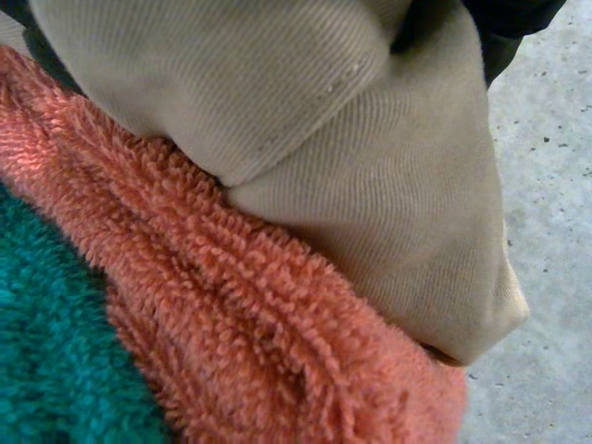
Does the gap between the lens and the surface at column 527, row 379 exceed 0.7 metres?
[1] No
[2] Yes
[1]
the depth at the surface at column 472, row 372?
[1] 0.149 metres
[2] 0.432 metres
[3] 0.254 metres
[2]
How far does the surface at column 569, row 367 lie from the point of view of this shot?
[1] 0.777 metres
[2] 0.412 metres
[2]
From this vantage point, how far off is the surface at column 506, row 71?
[1] 0.488 metres
[2] 0.973 metres
[1]
For this image, is the surface at column 555, row 371 less than 0.9 metres away from the camera?
[1] No
[2] Yes
[2]
Quick one: depth of the surface at column 524, row 174?
[1] 0.259 metres
[2] 0.818 metres
[3] 0.460 metres
[3]
Tell me the distance between the camera and the surface at column 557, row 348.
[1] 0.418 metres
[2] 0.250 metres
[1]
Quick check: how far is the surface at column 555, row 371 from the surface at column 524, row 174?
[1] 0.237 metres
[2] 0.486 metres
[1]
